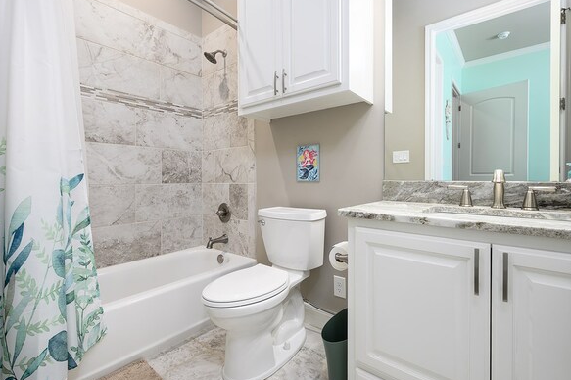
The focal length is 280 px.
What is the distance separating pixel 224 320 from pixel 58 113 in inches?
43.7

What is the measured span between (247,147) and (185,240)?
995mm

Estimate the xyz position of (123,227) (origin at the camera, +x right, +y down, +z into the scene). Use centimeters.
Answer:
(-120, 28, 210)

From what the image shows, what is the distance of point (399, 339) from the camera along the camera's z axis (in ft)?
3.29

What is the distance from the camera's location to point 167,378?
142cm

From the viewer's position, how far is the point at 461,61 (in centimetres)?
137

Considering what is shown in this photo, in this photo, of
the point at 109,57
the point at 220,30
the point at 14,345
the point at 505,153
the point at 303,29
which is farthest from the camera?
the point at 220,30

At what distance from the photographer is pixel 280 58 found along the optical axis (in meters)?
1.59

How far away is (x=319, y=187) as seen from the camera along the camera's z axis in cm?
185

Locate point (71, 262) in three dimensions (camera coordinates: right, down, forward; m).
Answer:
(-0.88, 0.30, 1.18)

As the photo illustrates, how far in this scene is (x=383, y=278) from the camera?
40.7 inches

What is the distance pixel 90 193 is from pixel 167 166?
60 cm

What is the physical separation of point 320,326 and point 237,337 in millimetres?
690

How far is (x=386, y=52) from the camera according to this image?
5.12ft

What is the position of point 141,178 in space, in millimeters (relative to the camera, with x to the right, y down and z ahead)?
(-1114, -86, 2203)

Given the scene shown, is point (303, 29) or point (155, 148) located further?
point (155, 148)

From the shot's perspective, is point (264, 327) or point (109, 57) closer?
point (264, 327)

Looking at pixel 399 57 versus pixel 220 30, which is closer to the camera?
pixel 399 57

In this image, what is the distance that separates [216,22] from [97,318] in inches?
92.9

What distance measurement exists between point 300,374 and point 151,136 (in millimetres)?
1960

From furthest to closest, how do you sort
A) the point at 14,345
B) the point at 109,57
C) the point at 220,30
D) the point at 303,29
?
the point at 220,30 > the point at 109,57 > the point at 303,29 > the point at 14,345

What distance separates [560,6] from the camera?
1137 mm

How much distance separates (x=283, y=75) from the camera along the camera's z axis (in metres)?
1.58
